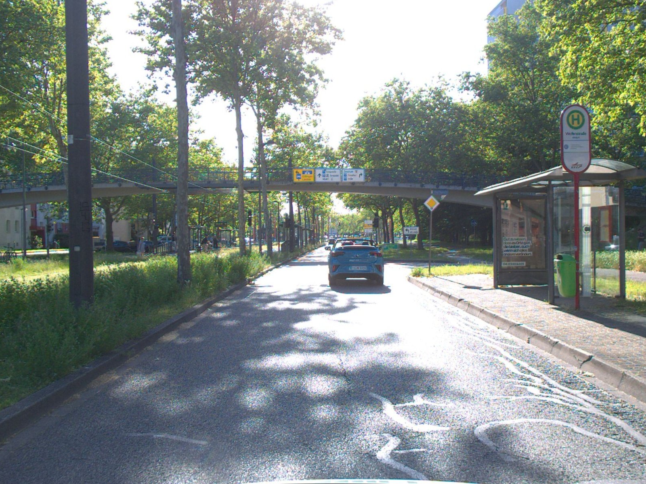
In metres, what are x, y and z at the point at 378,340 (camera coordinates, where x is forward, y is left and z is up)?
(9.67, -0.82, -1.39)

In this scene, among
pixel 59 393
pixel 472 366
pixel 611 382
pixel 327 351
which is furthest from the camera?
pixel 327 351

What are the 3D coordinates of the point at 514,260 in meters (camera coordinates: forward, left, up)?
(16.90, -5.00, -0.46)

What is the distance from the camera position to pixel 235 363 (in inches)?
309

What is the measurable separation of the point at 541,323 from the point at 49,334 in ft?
23.3

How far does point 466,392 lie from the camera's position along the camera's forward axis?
6.49 meters

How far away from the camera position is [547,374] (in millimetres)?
7400

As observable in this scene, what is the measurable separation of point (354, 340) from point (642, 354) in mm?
3885

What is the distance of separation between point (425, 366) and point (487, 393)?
4.17 feet

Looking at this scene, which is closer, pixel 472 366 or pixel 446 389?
pixel 446 389

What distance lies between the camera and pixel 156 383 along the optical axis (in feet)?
22.6

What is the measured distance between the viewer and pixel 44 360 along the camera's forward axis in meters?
6.48

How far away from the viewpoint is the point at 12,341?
7990mm

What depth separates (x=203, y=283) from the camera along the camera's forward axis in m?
15.6

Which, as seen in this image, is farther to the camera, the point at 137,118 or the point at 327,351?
the point at 137,118

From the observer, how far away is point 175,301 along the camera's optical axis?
1341cm

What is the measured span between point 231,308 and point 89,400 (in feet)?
26.3

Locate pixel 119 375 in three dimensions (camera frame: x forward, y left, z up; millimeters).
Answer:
(7233, 2247, -1402)

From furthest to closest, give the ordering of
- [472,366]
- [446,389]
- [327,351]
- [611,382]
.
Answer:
[327,351], [472,366], [611,382], [446,389]

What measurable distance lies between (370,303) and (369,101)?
162ft

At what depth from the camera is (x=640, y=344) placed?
8066 millimetres

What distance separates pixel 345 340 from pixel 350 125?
59438 millimetres

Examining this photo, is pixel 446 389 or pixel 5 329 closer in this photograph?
pixel 446 389
